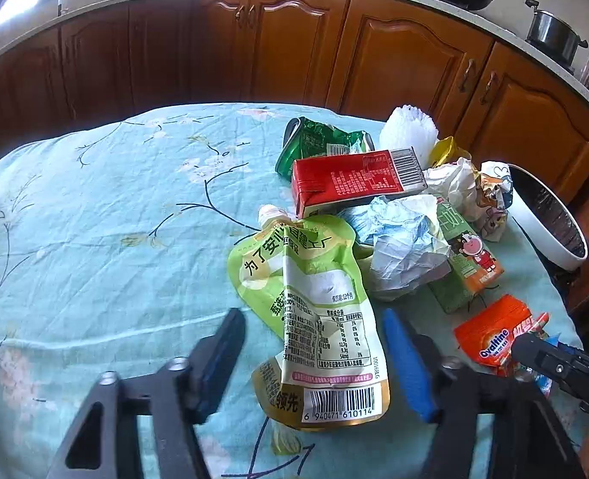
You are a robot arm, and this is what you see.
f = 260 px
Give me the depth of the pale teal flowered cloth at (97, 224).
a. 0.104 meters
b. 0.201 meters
b. 0.201 meters
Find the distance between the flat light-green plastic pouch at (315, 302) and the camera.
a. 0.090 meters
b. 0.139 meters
b. 0.139 meters
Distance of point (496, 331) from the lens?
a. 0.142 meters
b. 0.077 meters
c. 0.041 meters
a. 0.142 meters
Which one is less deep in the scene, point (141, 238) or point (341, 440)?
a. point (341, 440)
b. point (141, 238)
a. point (341, 440)
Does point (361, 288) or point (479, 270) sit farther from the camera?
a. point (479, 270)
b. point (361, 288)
a. point (479, 270)
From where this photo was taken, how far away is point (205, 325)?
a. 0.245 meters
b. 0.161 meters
b. 0.161 meters
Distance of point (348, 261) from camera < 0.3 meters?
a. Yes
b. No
a. Yes
